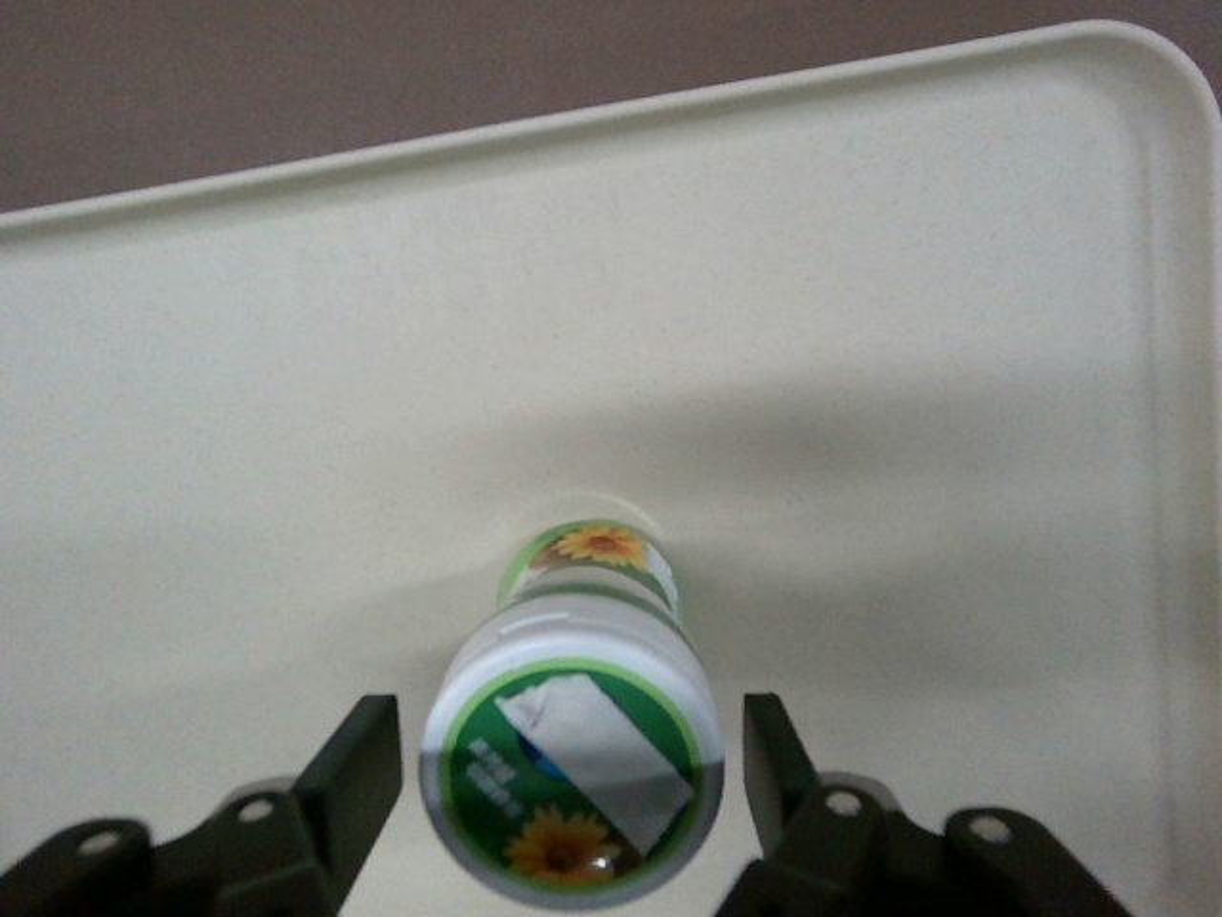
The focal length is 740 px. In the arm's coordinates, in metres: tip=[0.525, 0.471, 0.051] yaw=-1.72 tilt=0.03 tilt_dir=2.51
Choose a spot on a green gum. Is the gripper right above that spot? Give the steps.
Green gum: pixel (573, 774)
Going straight down, the gripper lands at: (573, 712)
Gap right in the image ≈ 0.003 m
Gap up in the image ≈ 0.002 m
Image right, in the arm's axes = (cos(yaw), sin(yaw)) = (cos(-1.72), sin(-1.72)) = (-0.149, -0.989)
Image up, in the arm's axes = (-sin(yaw), cos(yaw)) = (0.989, -0.149)
Move = gap right * image right + gap up * image up = 0.003 * (-0.149, -0.989) + 0.002 * (0.989, -0.149) = (0.002, -0.003) m
Target = tip + move = (0.525, 0.471) + (0.002, -0.003) = (0.527, 0.468) m
Length of the move = sqrt(0.002^2 + (-0.003)^2) = 0.004 m
Lined up (within 0.02 m)? 0.004 < 0.02, so yes
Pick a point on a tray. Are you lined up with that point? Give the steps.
Tray: pixel (860, 287)
Going straight down, the gripper lands at: (573, 712)
Gap right in the image ≈ 0.075 m
Gap up in the image ≈ 0.090 m
Image right, in the arm's axes = (cos(yaw), sin(yaw)) = (cos(-1.72), sin(-1.72)) = (-0.149, -0.989)
Image up, in the arm's axes = (-sin(yaw), cos(yaw)) = (0.989, -0.149)
Move = gap right * image right + gap up * image up = 0.075 * (-0.149, -0.989) + 0.090 * (0.989, -0.149) = (0.078, -0.088) m
Target = tip + move = (0.525, 0.471) + (0.078, -0.088) = (0.603, 0.383) m
Length of the move = sqrt(0.078^2 + (-0.088)^2) = 0.118 m
Lined up (within 0.02 m)? 0.118 >= 0.02, so no
